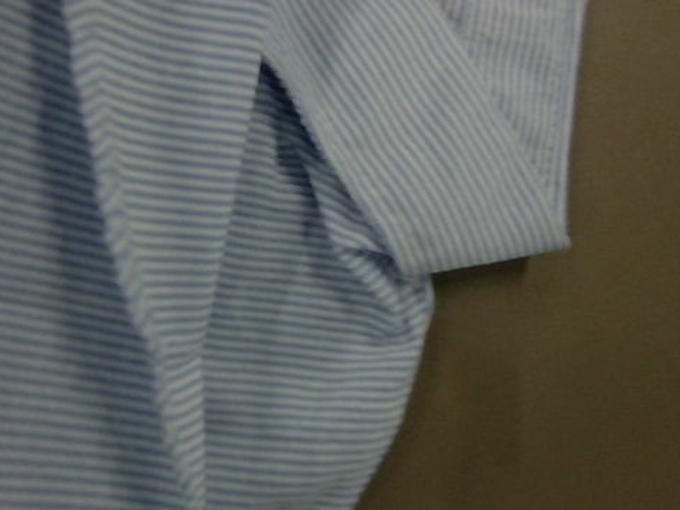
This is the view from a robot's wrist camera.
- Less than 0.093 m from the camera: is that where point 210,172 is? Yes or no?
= no
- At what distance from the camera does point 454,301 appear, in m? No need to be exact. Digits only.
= 0.18
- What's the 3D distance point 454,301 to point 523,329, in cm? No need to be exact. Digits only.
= 2
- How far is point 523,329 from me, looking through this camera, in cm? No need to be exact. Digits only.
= 18
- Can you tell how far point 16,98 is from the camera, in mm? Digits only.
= 136
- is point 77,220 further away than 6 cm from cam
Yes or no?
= yes
